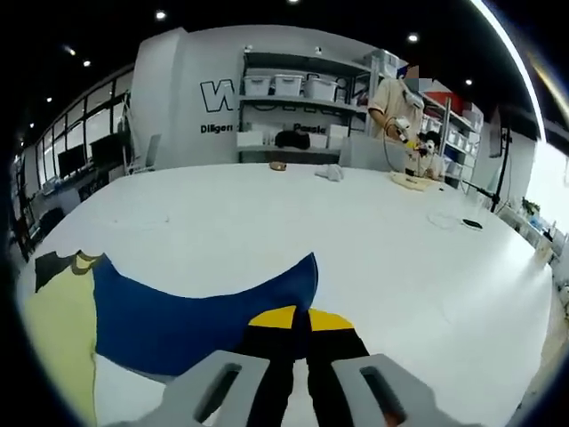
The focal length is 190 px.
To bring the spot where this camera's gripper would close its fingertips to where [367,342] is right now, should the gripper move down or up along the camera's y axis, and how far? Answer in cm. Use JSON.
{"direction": "down", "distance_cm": 8.8}

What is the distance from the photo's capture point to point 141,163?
1.791 metres

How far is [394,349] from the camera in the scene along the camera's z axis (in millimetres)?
168

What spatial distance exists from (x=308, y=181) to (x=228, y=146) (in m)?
2.045

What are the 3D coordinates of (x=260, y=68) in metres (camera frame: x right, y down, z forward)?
(-0.446, -2.015, 1.792)

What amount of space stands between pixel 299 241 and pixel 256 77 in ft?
6.359

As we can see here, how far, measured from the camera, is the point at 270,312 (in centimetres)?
10.1

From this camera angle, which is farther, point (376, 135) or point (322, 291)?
point (376, 135)

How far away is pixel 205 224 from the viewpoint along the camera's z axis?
1.268 ft

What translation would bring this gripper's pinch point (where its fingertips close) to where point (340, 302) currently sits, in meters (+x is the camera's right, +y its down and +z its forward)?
(0.052, 0.054, 0.110)

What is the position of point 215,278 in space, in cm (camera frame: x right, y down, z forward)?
(-12.0, 8.4, 25.7)

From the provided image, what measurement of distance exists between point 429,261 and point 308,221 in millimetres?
289

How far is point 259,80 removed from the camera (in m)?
1.497

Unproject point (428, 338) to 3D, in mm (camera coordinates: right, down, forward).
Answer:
(183, 157, 171)

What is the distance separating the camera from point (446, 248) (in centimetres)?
36.0

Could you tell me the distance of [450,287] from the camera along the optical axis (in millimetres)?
248

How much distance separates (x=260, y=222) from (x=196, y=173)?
1.762ft

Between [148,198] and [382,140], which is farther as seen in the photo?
[382,140]

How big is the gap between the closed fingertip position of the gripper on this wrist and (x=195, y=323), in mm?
149

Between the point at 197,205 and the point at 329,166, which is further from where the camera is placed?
the point at 329,166

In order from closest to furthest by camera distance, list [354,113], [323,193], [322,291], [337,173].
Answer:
[322,291] < [323,193] < [337,173] < [354,113]

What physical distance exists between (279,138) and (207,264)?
1838 mm

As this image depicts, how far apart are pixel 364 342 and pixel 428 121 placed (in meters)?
3.157

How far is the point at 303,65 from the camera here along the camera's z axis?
1.723m

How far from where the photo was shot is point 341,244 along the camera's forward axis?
0.362 metres

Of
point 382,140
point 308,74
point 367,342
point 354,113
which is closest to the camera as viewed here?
point 367,342

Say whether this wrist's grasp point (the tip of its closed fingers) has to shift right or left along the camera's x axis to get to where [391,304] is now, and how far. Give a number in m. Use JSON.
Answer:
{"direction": "right", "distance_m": 0.130}
